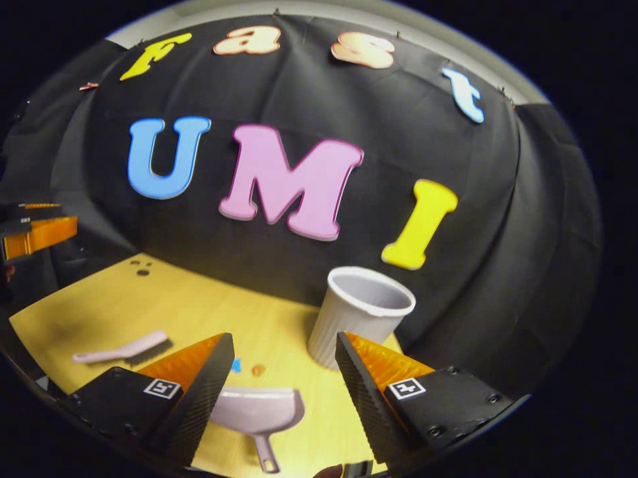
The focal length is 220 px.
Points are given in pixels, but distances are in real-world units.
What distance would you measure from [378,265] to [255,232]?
40.9 cm

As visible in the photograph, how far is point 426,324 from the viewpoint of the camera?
29.33 inches

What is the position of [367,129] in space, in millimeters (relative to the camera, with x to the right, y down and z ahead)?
(153, -357, 534)

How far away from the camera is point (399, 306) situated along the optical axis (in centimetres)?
50.5

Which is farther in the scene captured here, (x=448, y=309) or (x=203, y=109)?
(x=448, y=309)

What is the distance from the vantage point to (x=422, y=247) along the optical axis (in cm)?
64.2

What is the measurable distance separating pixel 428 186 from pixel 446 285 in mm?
407

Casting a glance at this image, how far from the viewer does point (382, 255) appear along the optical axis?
0.656 m

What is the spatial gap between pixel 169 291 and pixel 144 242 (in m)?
0.312

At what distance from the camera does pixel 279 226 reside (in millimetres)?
619

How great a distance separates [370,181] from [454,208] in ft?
1.005

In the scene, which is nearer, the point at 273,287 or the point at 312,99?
the point at 312,99

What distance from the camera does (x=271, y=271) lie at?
67.8cm

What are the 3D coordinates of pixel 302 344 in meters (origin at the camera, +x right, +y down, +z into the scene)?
(-0.035, 0.330, 0.521)

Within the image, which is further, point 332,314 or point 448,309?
point 448,309

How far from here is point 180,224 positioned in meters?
0.620

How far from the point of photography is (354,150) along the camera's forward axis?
0.551 metres

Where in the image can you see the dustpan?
[258, 415]
